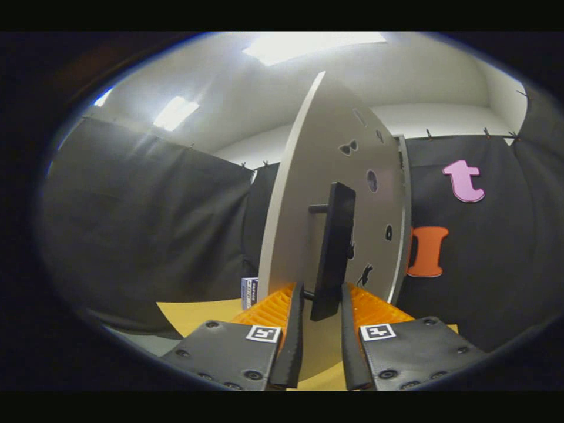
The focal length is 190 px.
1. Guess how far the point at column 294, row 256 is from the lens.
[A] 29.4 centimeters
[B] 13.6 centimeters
B
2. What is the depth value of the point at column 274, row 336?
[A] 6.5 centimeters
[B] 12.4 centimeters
A
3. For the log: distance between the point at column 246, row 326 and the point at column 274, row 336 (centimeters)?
1.5 centimeters.
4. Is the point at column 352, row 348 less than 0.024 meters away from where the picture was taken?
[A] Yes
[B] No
B
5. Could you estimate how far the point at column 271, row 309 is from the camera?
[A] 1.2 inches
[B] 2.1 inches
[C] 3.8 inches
C
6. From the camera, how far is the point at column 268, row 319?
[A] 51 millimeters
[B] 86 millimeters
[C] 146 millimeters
B
